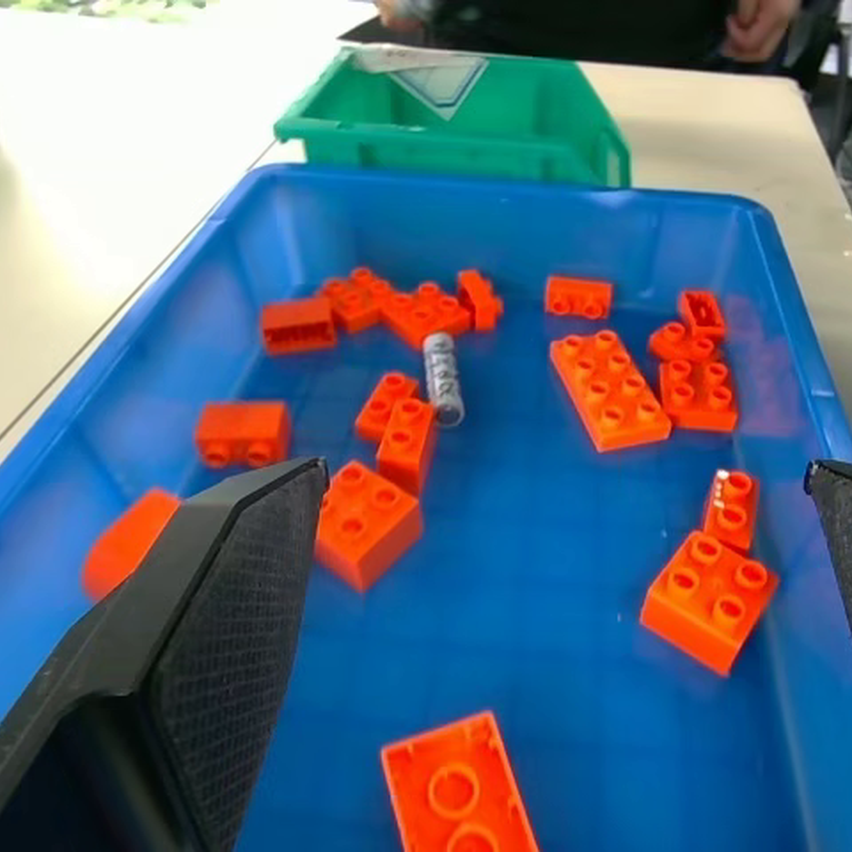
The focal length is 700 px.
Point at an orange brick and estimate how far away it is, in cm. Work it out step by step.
Position in the image: (455, 794)
Opposite edges: (396, 818), (514, 780)
Span in pixels = √((514 − 396)² + (818 − 780)²) = 124 px
True span ≈ 3.0 cm
Depth = focal length × true span / span in pixels = 700 × 3.0 / 124 = 16.9 cm
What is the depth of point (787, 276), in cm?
26.3
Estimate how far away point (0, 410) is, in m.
0.28
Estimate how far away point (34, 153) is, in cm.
48.3
